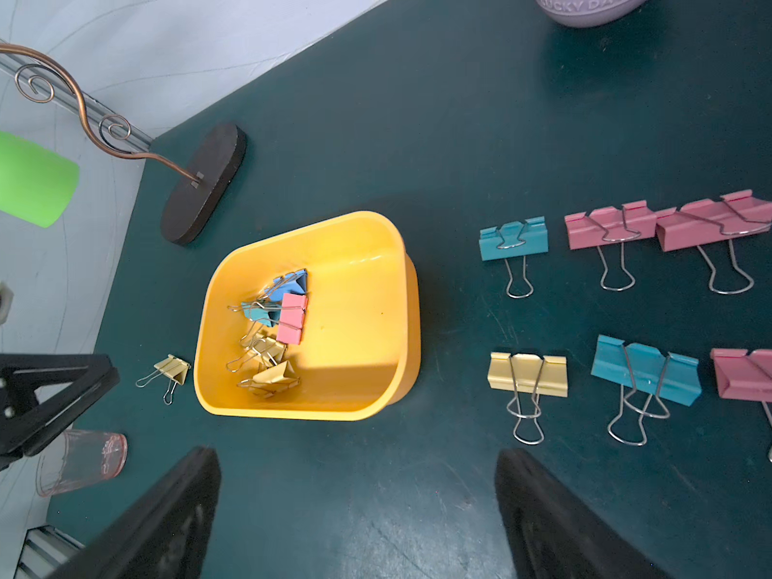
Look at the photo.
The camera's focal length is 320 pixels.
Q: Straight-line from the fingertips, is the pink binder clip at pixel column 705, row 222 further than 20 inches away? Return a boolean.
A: False
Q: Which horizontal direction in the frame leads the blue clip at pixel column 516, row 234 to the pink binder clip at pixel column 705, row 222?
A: Right
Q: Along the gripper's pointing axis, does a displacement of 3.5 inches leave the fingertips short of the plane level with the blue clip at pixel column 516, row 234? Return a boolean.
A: True
